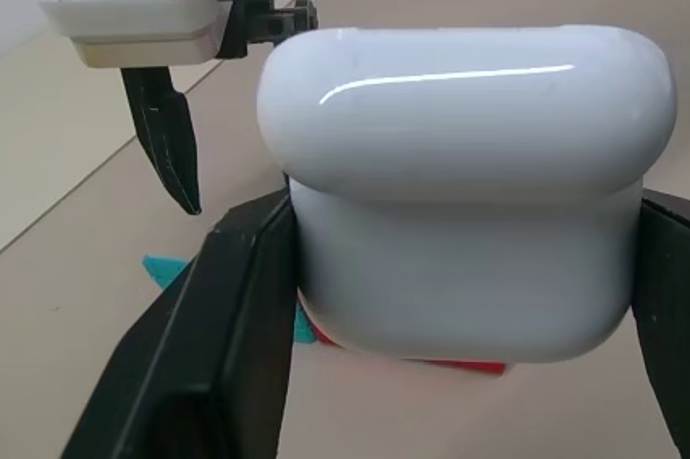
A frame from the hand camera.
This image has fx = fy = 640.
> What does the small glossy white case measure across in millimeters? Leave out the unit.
48
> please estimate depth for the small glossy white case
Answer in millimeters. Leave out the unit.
74
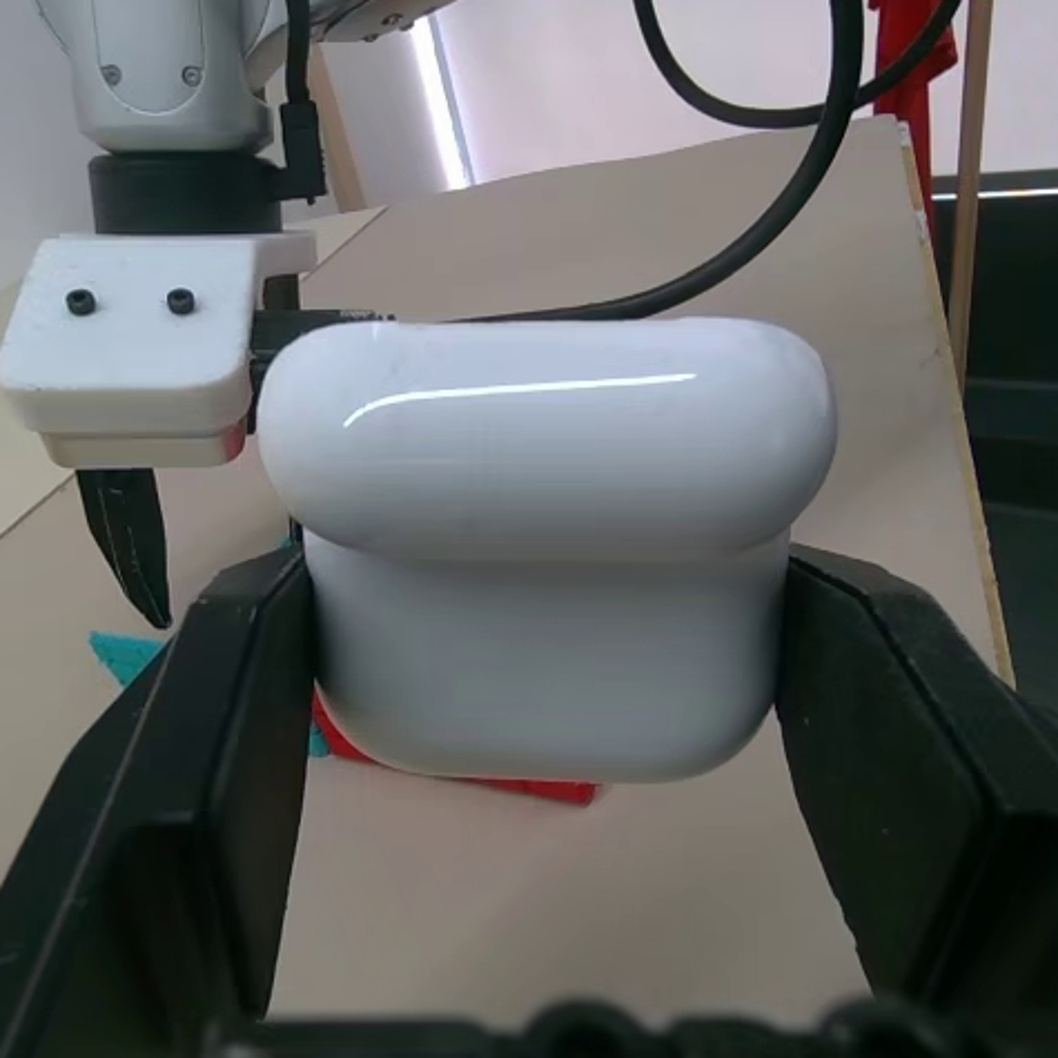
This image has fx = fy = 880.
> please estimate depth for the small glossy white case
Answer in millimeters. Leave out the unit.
74
